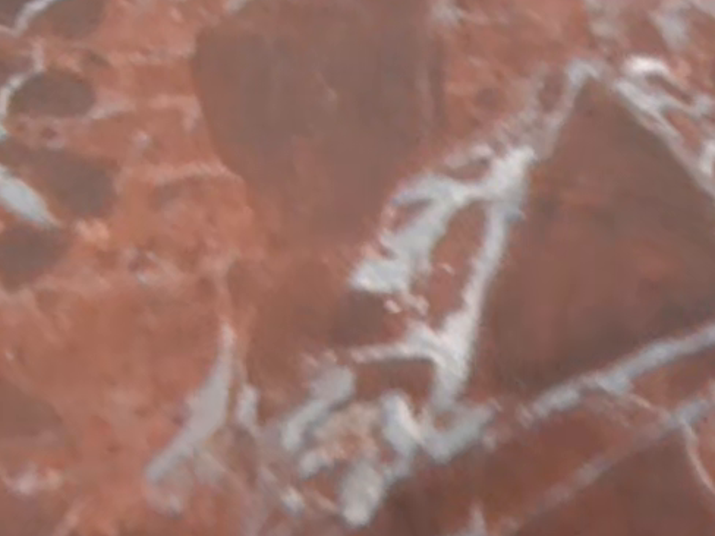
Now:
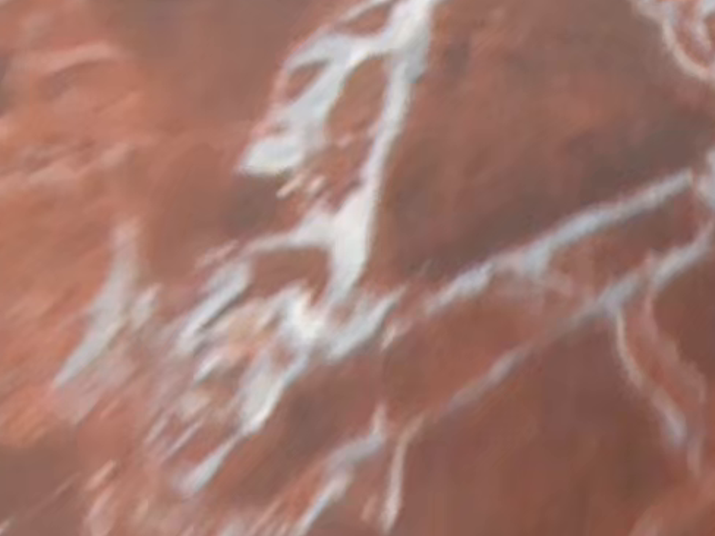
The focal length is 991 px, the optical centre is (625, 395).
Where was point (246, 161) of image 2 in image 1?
[355, 279]
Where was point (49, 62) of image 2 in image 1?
[157, 174]
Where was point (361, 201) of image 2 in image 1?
[463, 321]
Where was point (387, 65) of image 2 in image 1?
[487, 208]
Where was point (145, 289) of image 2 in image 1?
[248, 389]
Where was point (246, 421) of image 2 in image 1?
[351, 515]
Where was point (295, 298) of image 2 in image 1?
[399, 403]
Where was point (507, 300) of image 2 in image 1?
[595, 414]
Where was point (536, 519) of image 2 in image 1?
out of view
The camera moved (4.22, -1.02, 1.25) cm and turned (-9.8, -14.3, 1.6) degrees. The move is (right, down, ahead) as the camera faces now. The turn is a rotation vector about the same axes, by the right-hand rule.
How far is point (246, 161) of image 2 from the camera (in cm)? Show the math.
Match in image 1: (355, 279)
Lens distortion: small, but non-square pixels can throw off triangulation
Depth by eye ≈ 11.9 cm
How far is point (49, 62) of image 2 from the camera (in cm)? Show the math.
Match in image 1: (157, 174)
Lens distortion: small, but non-square pixels can throw off triangulation
Depth by eye ≈ 12.2 cm
